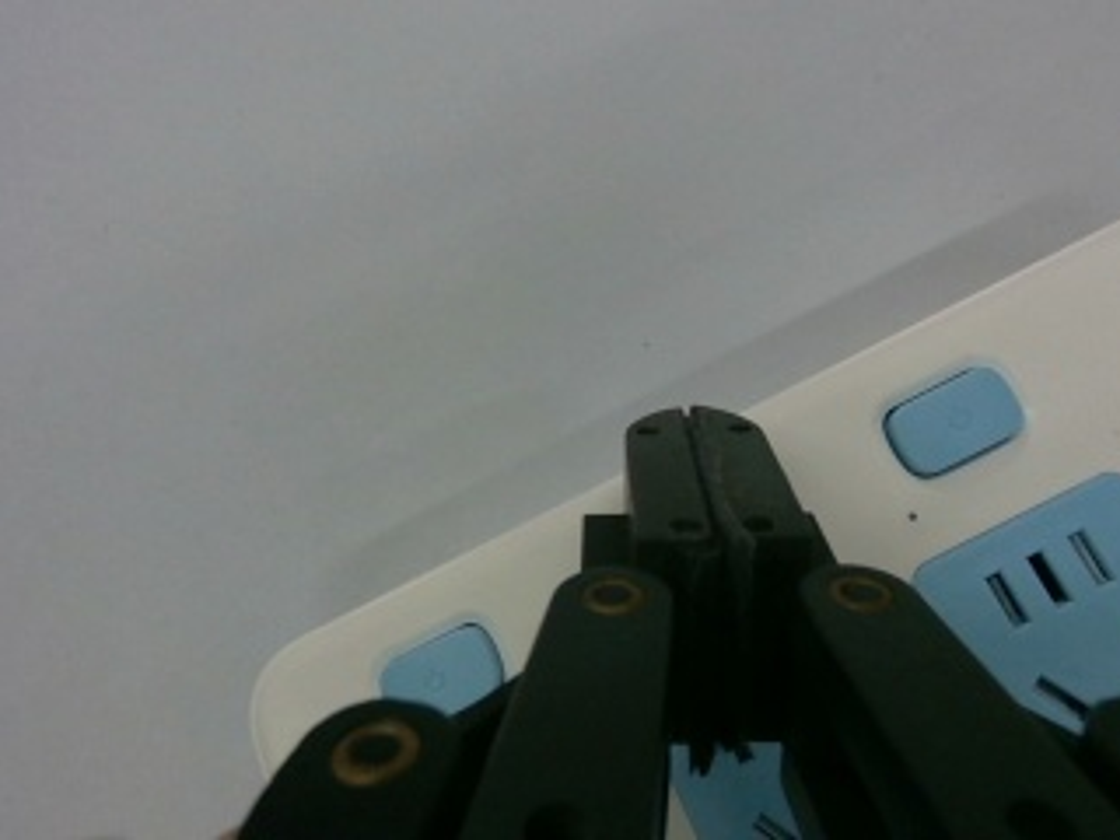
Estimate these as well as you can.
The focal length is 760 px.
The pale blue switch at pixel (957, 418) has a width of 0.012 metres.
